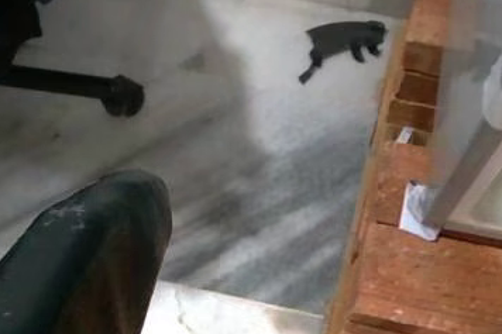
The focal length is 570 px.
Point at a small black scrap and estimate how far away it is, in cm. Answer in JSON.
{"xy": [343, 44], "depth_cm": 86.6}
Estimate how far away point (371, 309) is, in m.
0.518
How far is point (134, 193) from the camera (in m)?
0.087
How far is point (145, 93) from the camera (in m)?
0.843
